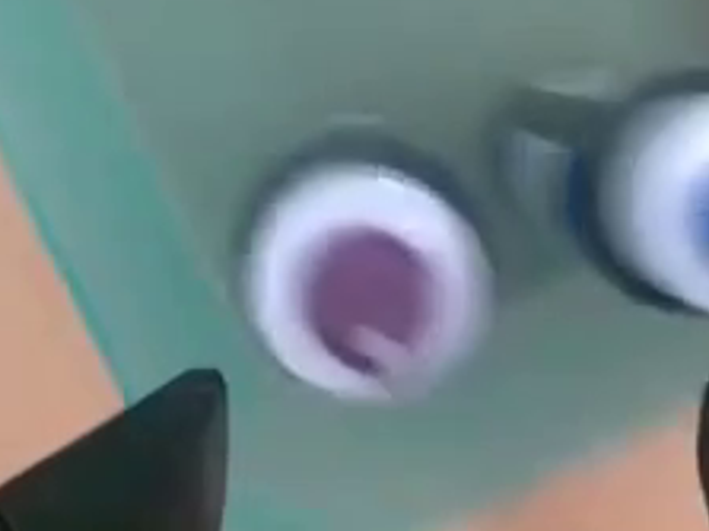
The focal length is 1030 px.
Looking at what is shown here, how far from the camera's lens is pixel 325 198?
138 millimetres

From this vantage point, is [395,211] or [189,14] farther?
[189,14]

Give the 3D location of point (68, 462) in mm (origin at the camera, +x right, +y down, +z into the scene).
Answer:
(-23, 16, 82)

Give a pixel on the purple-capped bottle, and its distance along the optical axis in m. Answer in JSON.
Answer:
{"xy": [364, 290], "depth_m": 0.136}

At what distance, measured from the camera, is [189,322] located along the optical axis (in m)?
0.23

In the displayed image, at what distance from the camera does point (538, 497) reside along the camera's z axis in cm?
23.7

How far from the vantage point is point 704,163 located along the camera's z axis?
0.443 ft

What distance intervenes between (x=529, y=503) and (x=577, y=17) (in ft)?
0.36

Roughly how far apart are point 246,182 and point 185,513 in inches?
5.49

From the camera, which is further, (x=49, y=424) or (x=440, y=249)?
(x=49, y=424)

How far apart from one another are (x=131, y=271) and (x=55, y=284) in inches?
0.65

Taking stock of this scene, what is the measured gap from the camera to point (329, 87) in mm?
219

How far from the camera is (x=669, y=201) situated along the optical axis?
13.7 cm

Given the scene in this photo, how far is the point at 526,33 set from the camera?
8.66 inches

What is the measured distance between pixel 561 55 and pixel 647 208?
90 mm

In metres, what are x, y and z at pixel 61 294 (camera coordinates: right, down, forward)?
(-0.063, 0.006, 0.223)

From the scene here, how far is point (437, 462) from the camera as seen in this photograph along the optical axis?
233 millimetres
